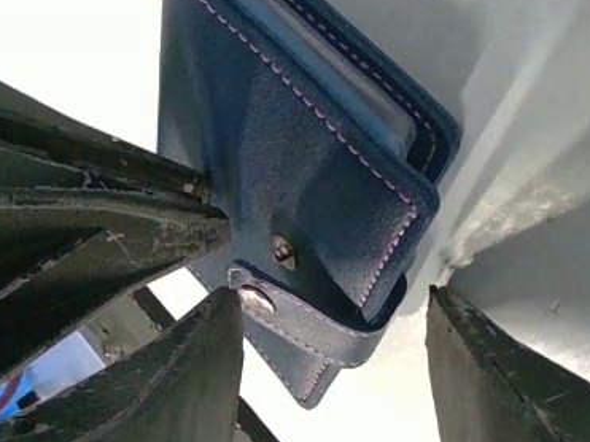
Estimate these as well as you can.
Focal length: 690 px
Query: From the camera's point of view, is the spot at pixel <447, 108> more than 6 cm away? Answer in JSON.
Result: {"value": true}
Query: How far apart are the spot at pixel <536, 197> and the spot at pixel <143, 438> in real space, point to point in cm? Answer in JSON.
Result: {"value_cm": 7.5}
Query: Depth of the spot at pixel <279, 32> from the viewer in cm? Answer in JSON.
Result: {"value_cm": 12.5}
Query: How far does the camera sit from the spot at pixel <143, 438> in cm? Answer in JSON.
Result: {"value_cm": 7.5}
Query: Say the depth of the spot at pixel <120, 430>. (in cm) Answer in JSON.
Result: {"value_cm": 7.4}
